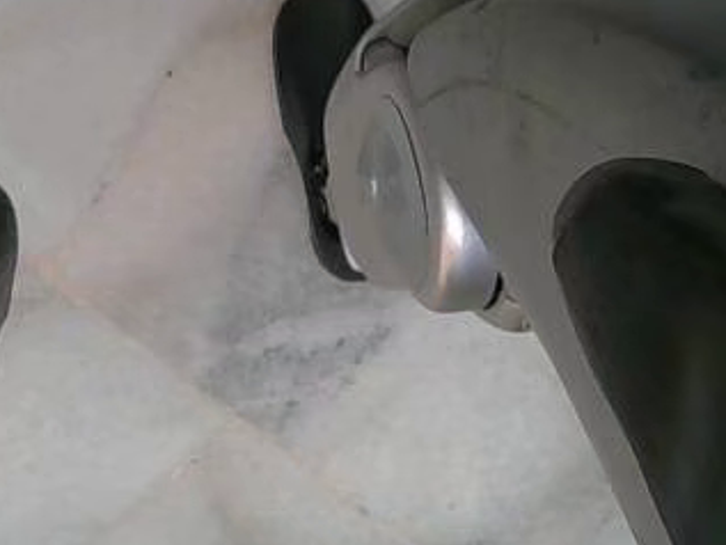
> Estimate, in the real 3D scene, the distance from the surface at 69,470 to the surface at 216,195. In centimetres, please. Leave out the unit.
22.3
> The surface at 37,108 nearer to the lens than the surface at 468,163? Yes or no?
No
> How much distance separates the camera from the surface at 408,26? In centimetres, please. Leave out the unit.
31.7
